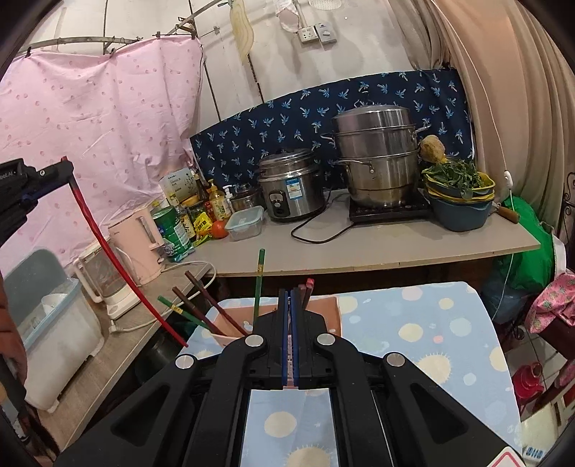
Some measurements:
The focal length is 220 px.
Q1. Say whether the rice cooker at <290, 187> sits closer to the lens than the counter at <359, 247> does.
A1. no

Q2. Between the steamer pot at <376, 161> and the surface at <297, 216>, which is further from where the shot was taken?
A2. surface at <297, 216>

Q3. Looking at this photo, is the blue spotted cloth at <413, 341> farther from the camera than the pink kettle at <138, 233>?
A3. no

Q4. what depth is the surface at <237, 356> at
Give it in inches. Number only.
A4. 2.7

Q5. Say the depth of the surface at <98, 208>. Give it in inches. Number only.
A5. 24.5

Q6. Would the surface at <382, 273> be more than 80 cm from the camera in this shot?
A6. no

